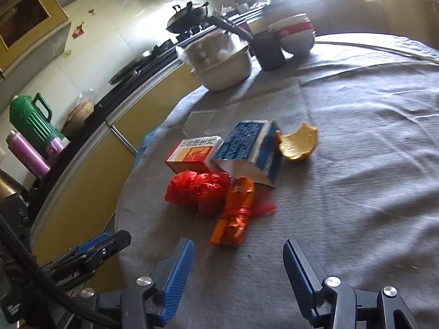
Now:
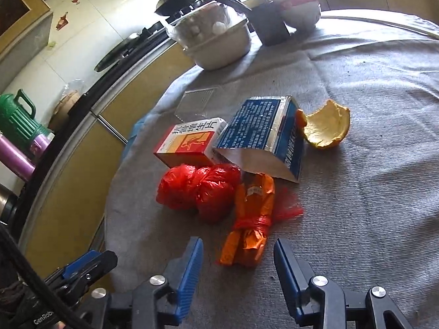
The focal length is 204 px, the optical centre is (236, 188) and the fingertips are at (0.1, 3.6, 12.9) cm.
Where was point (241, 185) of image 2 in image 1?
[230, 187]
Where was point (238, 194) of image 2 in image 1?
[228, 193]
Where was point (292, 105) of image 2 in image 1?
[273, 127]
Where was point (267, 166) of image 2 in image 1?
[250, 174]
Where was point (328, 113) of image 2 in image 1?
[301, 133]
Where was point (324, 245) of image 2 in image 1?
[289, 231]
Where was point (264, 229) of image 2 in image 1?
[244, 217]
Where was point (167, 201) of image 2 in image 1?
[173, 198]
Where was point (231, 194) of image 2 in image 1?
[223, 193]
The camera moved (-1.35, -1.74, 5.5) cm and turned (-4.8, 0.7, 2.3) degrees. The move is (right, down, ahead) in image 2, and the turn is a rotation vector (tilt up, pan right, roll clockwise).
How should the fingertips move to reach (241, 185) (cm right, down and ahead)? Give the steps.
In image 1: (230, 187)
Lens distortion: small
Corrected for the turn = (230, 187) rotated by (4.8, -0.7, -2.3) degrees = (227, 170)
Shift in y = 170 - 185 = -15 px
Pixels from centre = 170 - 188 = -18 px
Depth = (focal length * move down - pixels from centre * move ahead) / shift = (204 * (-1.74) - (-18) * 5.5) / (-15) = (-354.96 - (-99)) / (-15) = -255.96 / (-15) = 17.1 cm
Right of the camera = (x - centre x) * depth / focal length = (241 - 236) * 17.1 / 204 = 0.4 cm
Down from the camera = (y - centre y) * depth / focal length = (185 - 188) * 17.1 / 204 = -0.3 cm
Offset = (right, down, depth) - fingertips = (0.4, -0.3, 17.1) - (0.1, 3.6, 12.9) = (0.3, -3.9, 4.2) cm
Between the fingers? no
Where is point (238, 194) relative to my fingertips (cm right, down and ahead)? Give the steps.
In image 1: (228, 193)
Lens distortion: small
Corrected for the turn = (228, 193) rotated by (4.8, -0.7, -2.3) degrees = (225, 176)
Shift in y = 176 - 194 = -18 px
Pixels from centre = 176 - 188 = -12 px
Depth = (focal length * move down - pixels from centre * move ahead) / shift = (204 * (-1.74) - (-12) * 5.5) / (-18) = (-354.96 - (-66)) / (-18) = -288.96 / (-18) = 16.1 cm
Right of the camera = (x - centre x) * depth / focal length = (238 - 236) * 16.1 / 204 = 0.2 cm
Down from the camera = (y - centre y) * depth / focal length = (194 - 188) * 16.1 / 204 = 0.5 cm
Offset = (right, down, depth) - fingertips = (0.2, 0.5, 16.1) - (0.1, 3.6, 12.9) = (0.1, -3.1, 3.2) cm
Between the fingers? no
